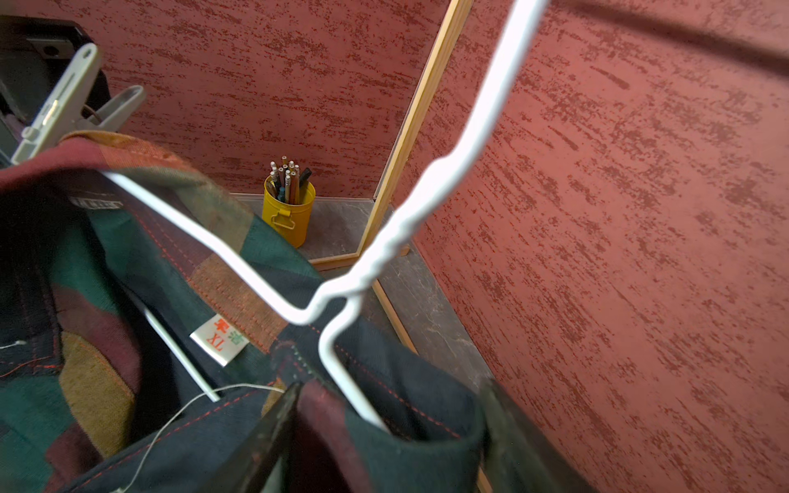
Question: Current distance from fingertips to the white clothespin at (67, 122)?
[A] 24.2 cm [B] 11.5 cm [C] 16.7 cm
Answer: [C]

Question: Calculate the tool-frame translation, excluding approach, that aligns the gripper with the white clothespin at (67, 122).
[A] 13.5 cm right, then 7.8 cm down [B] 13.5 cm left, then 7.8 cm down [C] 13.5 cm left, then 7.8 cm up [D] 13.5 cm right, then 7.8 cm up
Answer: [C]

